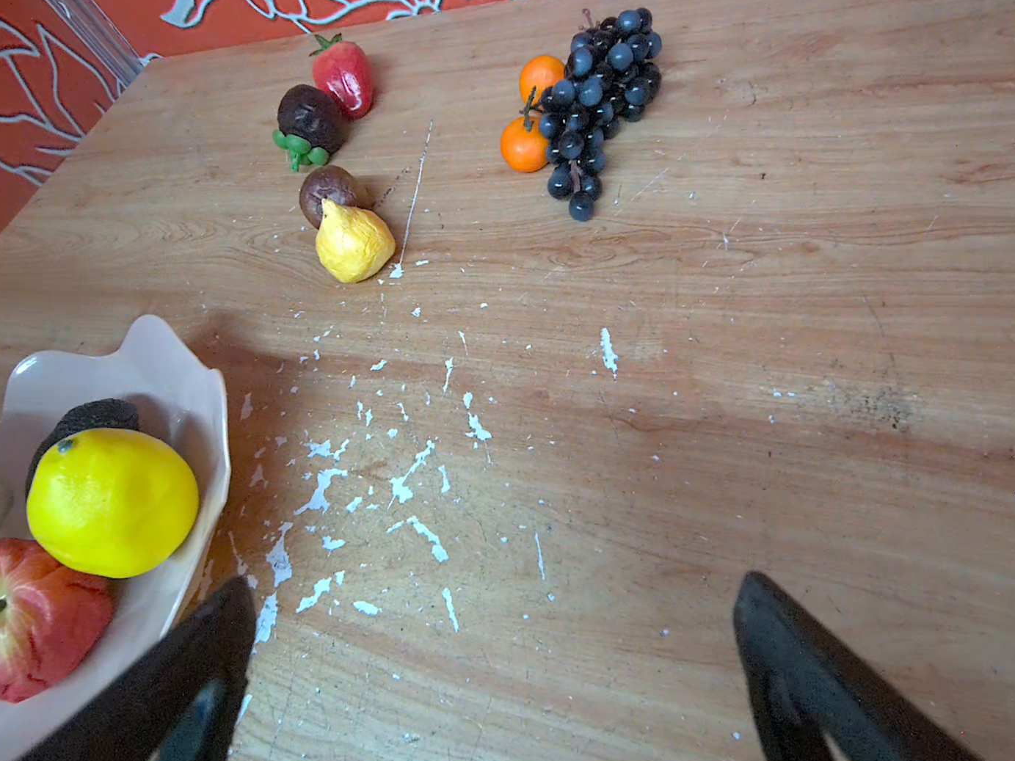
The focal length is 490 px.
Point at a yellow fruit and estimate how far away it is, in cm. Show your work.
Position in the image: (353, 238)
Edges: (317, 235), (391, 256)
Span in the image = sqrt((391 - 317)^2 + (256 - 235)^2) = 77 px
True span ≈ 5.4 cm
Depth = focal length * true span / span in the image = 490 * 5.4 / 77 = 34.4 cm
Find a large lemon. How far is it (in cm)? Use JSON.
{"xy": [113, 498], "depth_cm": 24.8}
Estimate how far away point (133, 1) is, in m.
0.681
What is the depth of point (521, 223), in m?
0.375
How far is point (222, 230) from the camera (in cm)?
47.6
